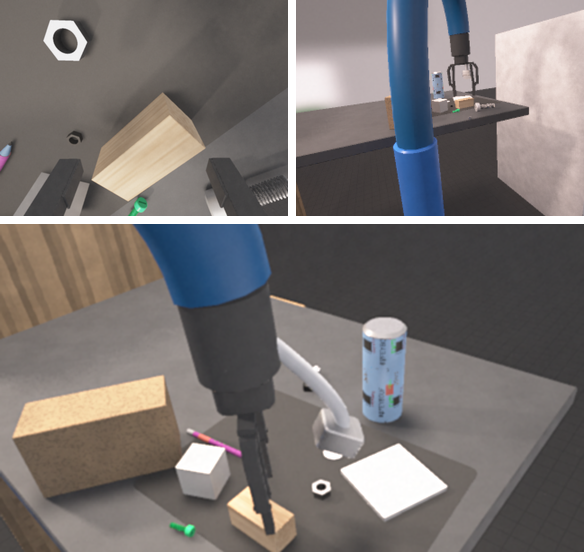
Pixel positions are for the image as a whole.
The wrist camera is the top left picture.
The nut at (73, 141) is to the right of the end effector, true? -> no
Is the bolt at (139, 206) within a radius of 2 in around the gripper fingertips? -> no
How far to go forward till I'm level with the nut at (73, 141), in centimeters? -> The fingertips would draw level with the nut at (73, 141) after a forward move of 3.7 cm.
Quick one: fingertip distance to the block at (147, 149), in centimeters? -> The block at (147, 149) lies roughly 1.0 cm from the fingertips.
